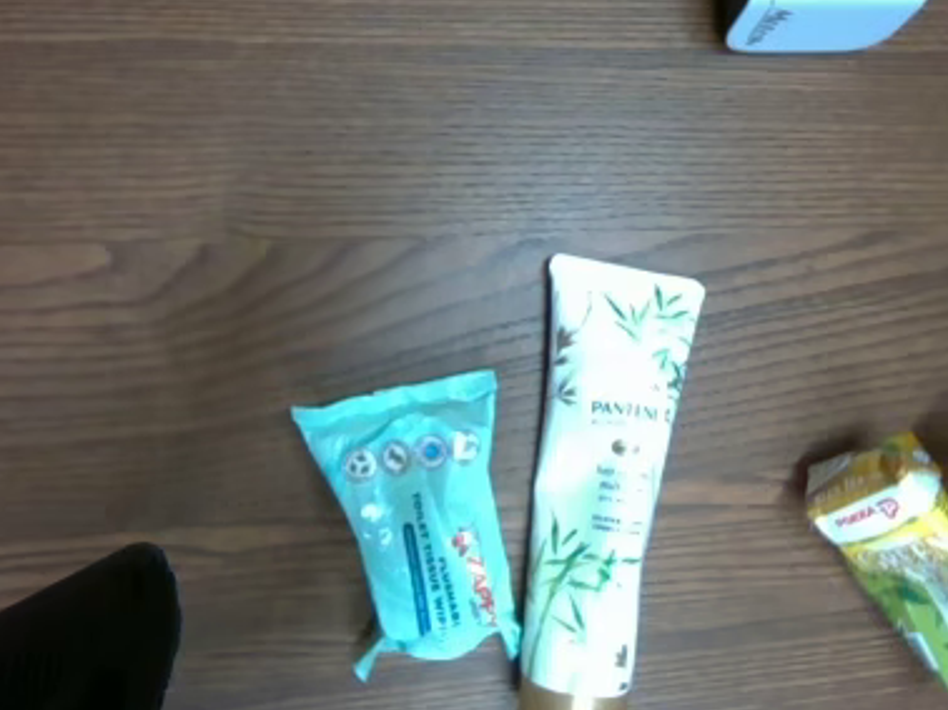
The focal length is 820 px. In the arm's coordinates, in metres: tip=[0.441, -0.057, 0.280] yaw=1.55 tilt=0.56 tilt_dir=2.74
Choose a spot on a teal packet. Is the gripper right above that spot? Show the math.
Teal packet: at (400, 440)
Spot straight below the gripper: (447, 415)
Error right in the image ≈ -0.020 m
Error up in the image ≈ -0.009 m
Image right, in the arm's axes = (cos(yaw), sin(yaw)) = (cos(1.55), sin(1.55)) = (0.021, 1.000)
Image up, in the arm's axes = (-sin(yaw), cos(yaw)) = (-1.000, 0.021)
Move = error right * image right + error up * image up = -0.020 * (0.021, 1.000) + (-0.009) * (-1.000, 0.021) = (0.009, -0.020) m
New position = tip + move = (0.441, -0.057) + (0.009, -0.020) = (0.450, -0.077) m
Length of the move = sqrt(0.009^2 + (-0.020)^2) = 0.022 m
Lined up (within 0.02 m)? 0.022 >= 0.02, so no
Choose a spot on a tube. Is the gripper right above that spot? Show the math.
Tube: at (623, 309)
Spot straight below the gripper: (447, 415)
Error right in the image ≈ 0.078 m
Error up in the image ≈ 0.048 m
Image right, in the arm's axes = (cos(yaw), sin(yaw)) = (cos(1.55), sin(1.55)) = (0.021, 1.000)
Image up, in the arm's axes = (-sin(yaw), cos(yaw)) = (-1.000, 0.021)
Move = error right * image right + error up * image up = 0.078 * (0.021, 1.000) + 0.048 * (-1.000, 0.021) = (-0.046, 0.079) m
New position = tip + move = (0.441, -0.057) + (-0.046, 0.079) = (0.395, 0.022) m
Length of the move = sqrt((-0.046)^2 + 0.079^2) = 0.091 m
Lined up (within 0.02 m)? 0.091 >= 0.02, so no
